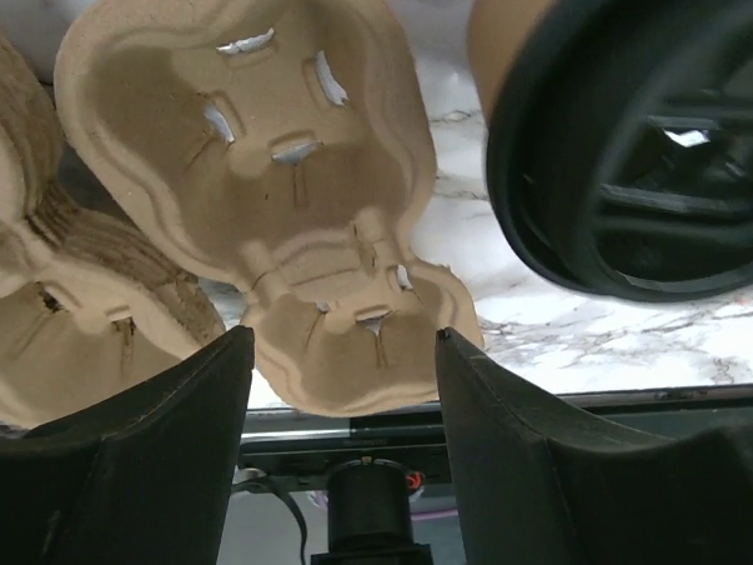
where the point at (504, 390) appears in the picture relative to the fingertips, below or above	below
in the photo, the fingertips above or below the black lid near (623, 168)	below
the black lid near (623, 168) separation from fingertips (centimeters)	8.9
